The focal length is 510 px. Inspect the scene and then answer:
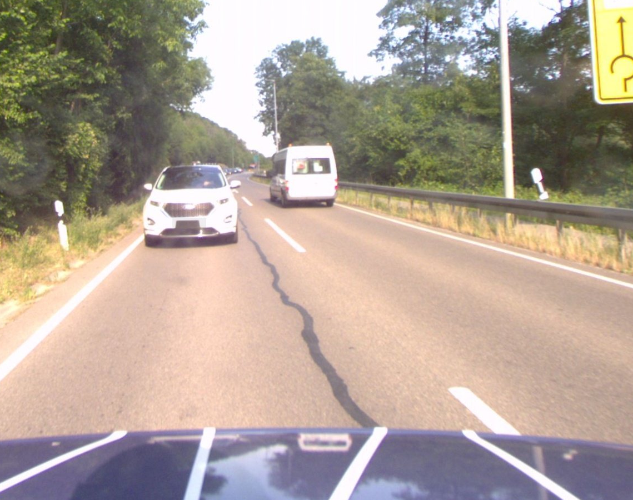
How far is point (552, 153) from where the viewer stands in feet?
101

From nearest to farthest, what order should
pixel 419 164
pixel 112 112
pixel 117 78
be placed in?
pixel 117 78 < pixel 112 112 < pixel 419 164

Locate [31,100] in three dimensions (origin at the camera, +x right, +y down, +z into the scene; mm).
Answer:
(-5989, -3076, 9381)

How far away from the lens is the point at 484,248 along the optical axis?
35.4 ft

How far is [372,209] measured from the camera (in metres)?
19.0

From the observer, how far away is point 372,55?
1360 inches

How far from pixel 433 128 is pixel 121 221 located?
60.3 feet

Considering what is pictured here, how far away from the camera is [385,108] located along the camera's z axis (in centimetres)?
2970

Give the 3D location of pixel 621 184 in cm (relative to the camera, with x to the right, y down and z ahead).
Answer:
(1157, -277, 2276)

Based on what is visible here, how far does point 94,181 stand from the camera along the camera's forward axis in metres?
14.2

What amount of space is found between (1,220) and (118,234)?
3.89 metres

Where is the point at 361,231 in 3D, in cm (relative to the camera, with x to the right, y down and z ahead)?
(99, -51, 1336)

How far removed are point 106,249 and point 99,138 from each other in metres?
5.95

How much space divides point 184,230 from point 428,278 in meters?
4.41

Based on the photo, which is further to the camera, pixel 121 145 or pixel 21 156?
pixel 121 145

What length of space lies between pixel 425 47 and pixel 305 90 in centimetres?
2869

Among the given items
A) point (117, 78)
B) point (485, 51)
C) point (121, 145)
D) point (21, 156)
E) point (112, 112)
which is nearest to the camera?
point (21, 156)

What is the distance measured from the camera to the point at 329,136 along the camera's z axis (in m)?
46.8

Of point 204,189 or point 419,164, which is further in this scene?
point 419,164

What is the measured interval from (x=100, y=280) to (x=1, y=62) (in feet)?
15.4

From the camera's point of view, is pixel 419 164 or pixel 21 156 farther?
pixel 419 164

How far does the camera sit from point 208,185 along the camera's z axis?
11.9m

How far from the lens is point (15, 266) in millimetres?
7146
